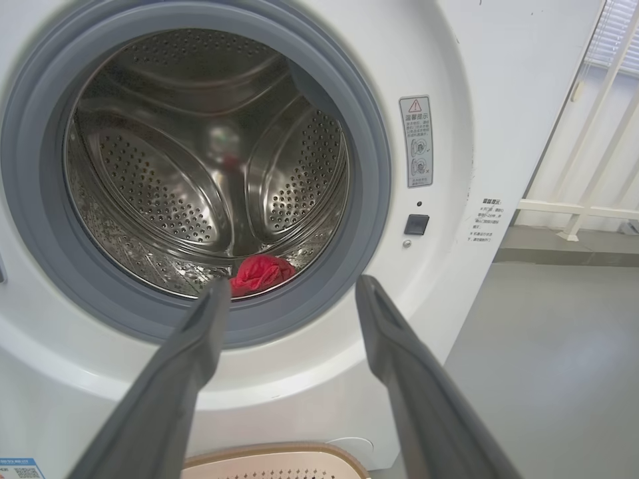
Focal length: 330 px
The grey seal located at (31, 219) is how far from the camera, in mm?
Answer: 243 millimetres
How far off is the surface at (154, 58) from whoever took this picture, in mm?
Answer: 456 millimetres
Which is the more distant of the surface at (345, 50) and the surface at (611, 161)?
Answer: the surface at (611, 161)
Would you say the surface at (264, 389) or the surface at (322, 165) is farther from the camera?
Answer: the surface at (322, 165)
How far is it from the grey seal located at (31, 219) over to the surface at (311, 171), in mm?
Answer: 446 millimetres
